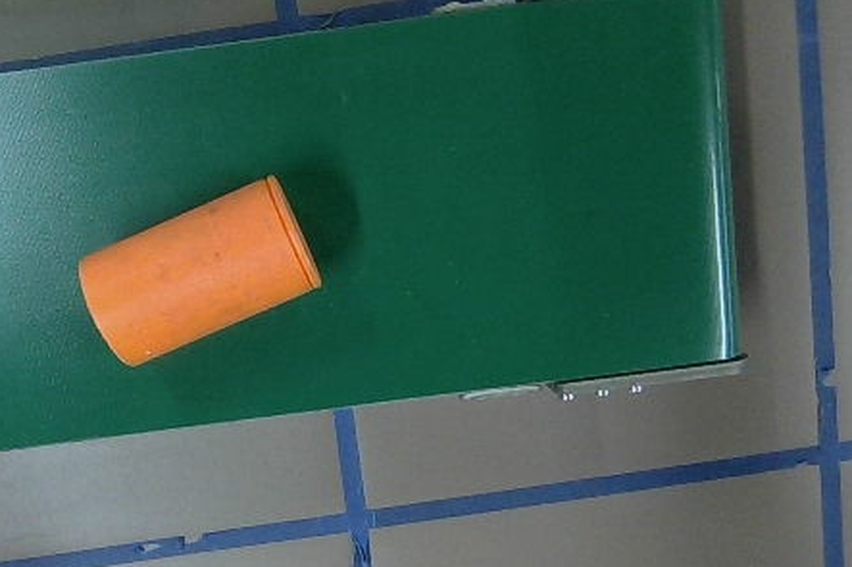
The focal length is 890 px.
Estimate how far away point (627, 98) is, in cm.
35.0
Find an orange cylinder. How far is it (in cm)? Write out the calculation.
Pixel: (229, 260)
Edge pixels: (92, 318), (299, 229)
Span in the image = sqrt((299 - 92)^2 + (318 - 229)^2) = 225 px
True span: about 8.4 cm
Distance from the camera = focal length * true span / span in the image = 890 * 8.4 / 225 = 33.2 cm
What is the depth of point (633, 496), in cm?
45.0
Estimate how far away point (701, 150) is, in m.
0.353
